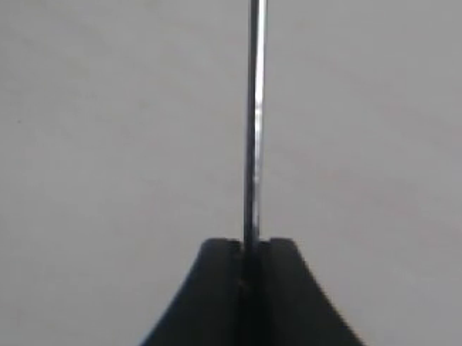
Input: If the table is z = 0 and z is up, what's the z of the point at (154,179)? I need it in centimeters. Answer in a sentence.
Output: It's 0.0 centimetres up.
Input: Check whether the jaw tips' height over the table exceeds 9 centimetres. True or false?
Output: true
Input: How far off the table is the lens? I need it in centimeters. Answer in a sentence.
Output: It's 24.8 centimetres up.
